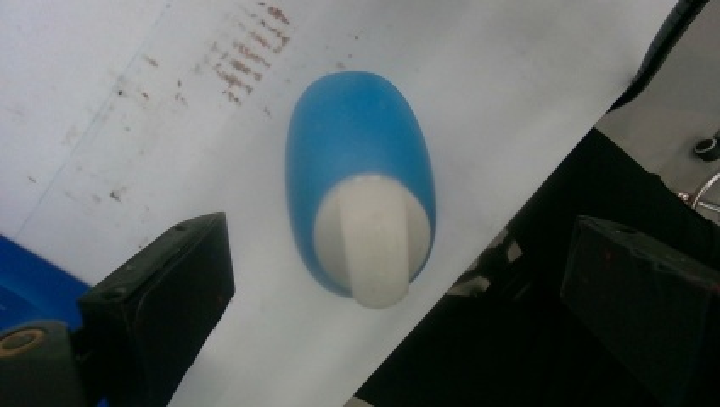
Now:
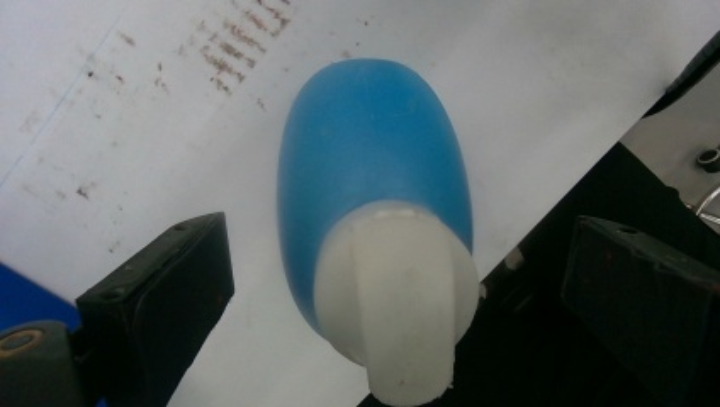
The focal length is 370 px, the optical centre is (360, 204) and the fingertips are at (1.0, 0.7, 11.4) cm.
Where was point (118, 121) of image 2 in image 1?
[144, 132]
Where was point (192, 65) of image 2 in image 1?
[207, 81]
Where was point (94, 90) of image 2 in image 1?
[123, 106]
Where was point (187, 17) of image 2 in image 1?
[202, 40]
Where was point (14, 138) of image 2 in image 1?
[56, 150]
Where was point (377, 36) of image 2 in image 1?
[367, 48]
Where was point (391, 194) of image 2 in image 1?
[368, 169]
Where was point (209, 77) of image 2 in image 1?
[222, 90]
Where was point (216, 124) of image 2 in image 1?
[229, 131]
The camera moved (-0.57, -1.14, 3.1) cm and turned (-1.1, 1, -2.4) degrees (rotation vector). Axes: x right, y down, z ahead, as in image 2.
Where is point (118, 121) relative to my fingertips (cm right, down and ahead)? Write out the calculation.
Match in image 1: (144, 132)
Lens distortion: small
Corrected for the turn = (144, 132) rotated by (1.1, -1, 2.4) degrees = (138, 115)
Disparity in x = 138 - 118 = 20 px
Pixels from centre = 138 - 360 = -222 px
Depth = (focal length * move right - pixels from centre * move ahead) / disparity = (370 * (-0.57) - (-222) * 3.1) / 20 = (-210.9 - (-688.2)) / 20 = 477.3 / 20 = 23.9 cm
Right of the camera ≈ -15.8 cm
Down from the camera ≈ -5.4 cm
Offset = (right, down, depth) - fingertips = (-15.8, -5.4, 23.9) - (1.0, 0.7, 11.4) = (-16.8, -6.1, 12.5) cm
Between the fingers? no
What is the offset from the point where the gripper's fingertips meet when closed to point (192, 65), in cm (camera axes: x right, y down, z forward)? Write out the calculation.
Match in image 1: (207, 81)
Lens distortion: small
Corrected for the turn = (207, 81) rotated by (1.1, -1, 2.4) degrees = (204, 66)
Disparity in x = 204 - 192 = 12 px
Pixels from centre = 204 - 360 = -156 px
Depth = (focal length * move right - pixels from centre * move ahead) / disparity = (370 * (-0.57) - (-156) * 3.1) / 12 = (-210.9 - (-483.6)) / 12 = 272.7 / 12 = 22.7 cm
Right of the camera = (x - centre x) * depth / focal length = (192 - 360) * 22.7 / 370 = -10.3 cm
Down from the camera = (y - centre y) * depth / focal length = (65 - 204) * 22.7 / 370 = -8.5 cm
Offset = (right, down, depth) - fingertips = (-10.3, -8.5, 22.7) - (1.0, 0.7, 11.4) = (-11.3, -9.2, 11.3) cm
Between the fingers? no
